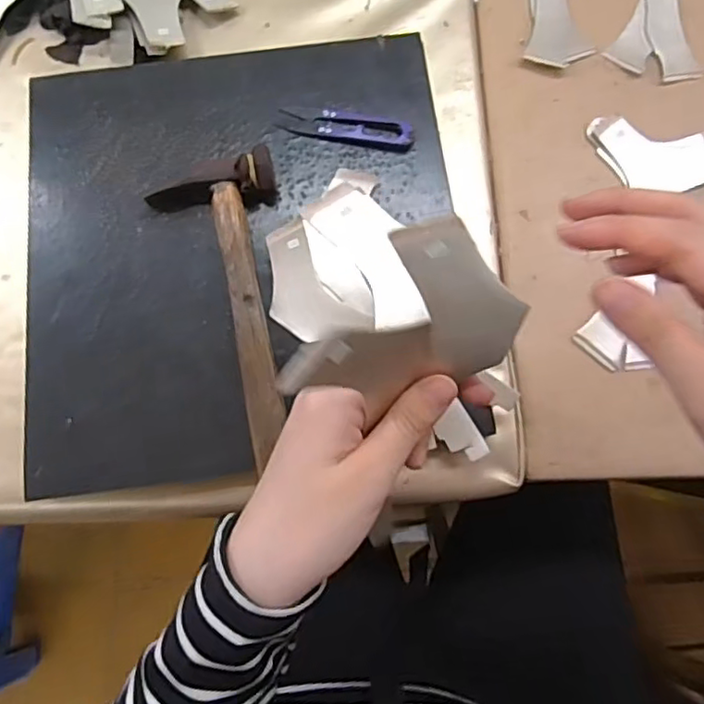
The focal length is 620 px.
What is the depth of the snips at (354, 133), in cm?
45.2
